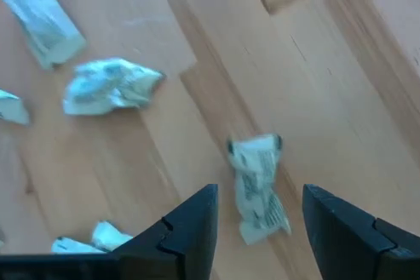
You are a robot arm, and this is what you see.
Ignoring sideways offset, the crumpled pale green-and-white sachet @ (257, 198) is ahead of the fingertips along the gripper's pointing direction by 1.9 cm.
